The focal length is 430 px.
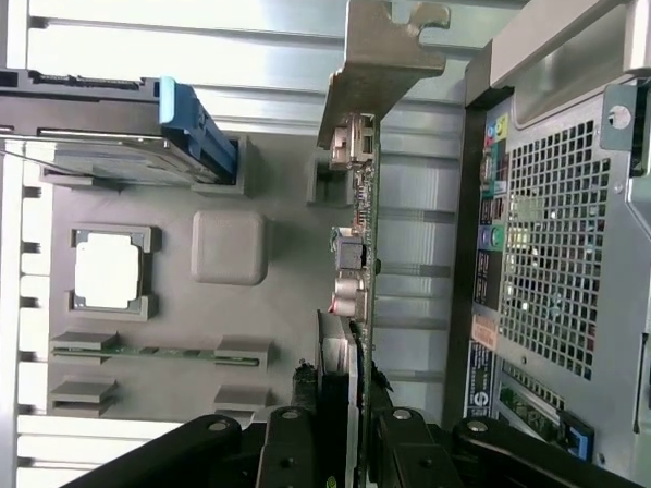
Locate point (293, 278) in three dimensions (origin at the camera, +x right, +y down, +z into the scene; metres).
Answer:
(-0.023, 0.025, 0.305)

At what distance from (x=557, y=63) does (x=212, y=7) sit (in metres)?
0.231

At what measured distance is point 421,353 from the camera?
12.41 inches

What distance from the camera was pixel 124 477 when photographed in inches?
3.08

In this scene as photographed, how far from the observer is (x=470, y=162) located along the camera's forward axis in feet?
0.974

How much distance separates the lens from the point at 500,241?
0.265 m

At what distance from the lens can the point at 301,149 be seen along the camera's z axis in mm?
303

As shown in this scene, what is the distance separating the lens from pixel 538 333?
216 mm

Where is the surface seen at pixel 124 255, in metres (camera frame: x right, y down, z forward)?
(-0.135, 0.008, 0.284)

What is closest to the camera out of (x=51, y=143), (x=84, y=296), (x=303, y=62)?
(x=51, y=143)

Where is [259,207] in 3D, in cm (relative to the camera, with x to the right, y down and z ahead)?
(-4.6, -2.6, 30.2)

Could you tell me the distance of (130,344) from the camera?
29.9cm

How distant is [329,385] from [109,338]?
0.224m

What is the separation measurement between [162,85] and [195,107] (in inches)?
0.61

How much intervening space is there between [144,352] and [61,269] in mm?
85

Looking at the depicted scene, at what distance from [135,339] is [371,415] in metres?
0.235

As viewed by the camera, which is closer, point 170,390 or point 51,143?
point 51,143

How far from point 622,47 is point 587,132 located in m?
0.034

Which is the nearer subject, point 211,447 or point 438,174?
point 211,447

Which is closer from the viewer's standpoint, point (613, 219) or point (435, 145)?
point (613, 219)

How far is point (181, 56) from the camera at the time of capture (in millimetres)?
306

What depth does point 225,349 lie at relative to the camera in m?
0.286

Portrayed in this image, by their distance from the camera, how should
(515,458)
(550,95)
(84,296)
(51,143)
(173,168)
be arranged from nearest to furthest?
(515,458) < (51,143) < (173,168) < (550,95) < (84,296)
